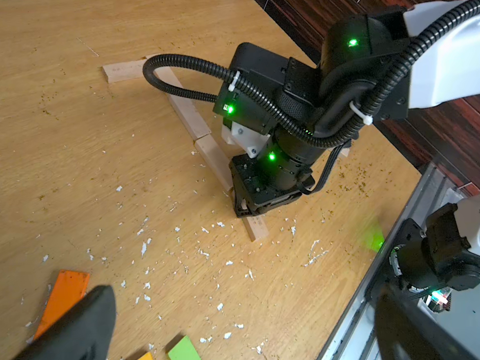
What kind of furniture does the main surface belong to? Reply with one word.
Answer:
Table
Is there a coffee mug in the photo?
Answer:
No, there is no coffee mug in the photo.
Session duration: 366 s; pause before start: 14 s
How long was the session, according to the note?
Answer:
366 s
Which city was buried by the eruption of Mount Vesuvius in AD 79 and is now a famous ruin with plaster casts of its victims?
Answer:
The city was Pompeii.
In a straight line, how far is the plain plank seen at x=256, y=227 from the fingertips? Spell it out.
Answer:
thirty-one centimetres
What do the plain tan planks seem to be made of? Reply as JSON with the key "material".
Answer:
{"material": "wood"}
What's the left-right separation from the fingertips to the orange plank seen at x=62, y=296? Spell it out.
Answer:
eighteen centimetres left
